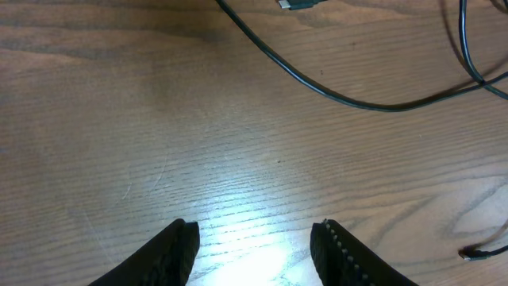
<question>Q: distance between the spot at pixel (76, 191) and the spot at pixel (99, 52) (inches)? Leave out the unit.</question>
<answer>4.1</answer>
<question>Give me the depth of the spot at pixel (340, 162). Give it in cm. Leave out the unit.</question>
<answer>23.7</answer>
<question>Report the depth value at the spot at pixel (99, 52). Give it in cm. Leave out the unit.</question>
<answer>18.2</answer>
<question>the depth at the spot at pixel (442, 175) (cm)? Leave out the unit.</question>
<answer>26.5</answer>
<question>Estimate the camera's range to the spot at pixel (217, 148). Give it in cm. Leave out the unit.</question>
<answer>21.1</answer>
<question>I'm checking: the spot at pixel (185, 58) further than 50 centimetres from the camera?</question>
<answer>no</answer>
